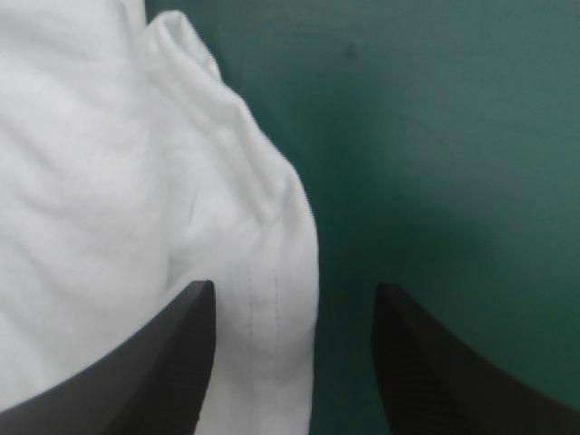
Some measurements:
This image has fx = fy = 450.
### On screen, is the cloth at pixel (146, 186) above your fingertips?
yes

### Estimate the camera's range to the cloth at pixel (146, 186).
0.13 meters

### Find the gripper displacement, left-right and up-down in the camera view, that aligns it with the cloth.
0.04 meters left, 0.03 meters up

